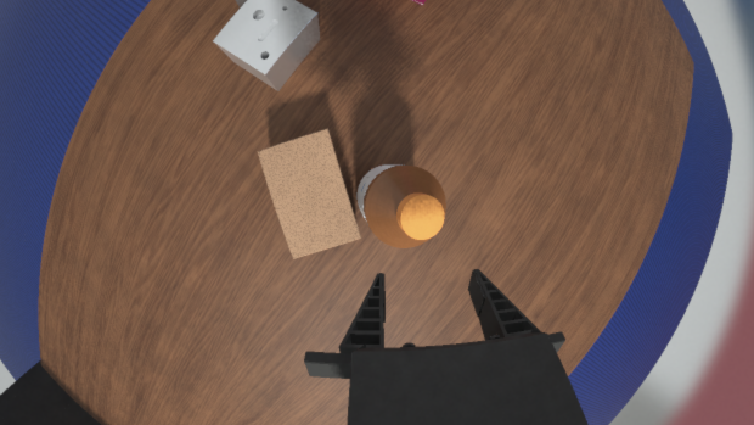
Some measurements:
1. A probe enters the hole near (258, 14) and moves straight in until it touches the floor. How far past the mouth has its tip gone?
~10mm
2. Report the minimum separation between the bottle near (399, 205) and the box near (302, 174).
~8mm
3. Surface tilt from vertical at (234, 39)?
~90 degrees
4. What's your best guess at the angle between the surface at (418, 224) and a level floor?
~0 degrees
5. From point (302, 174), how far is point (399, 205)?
~103mm
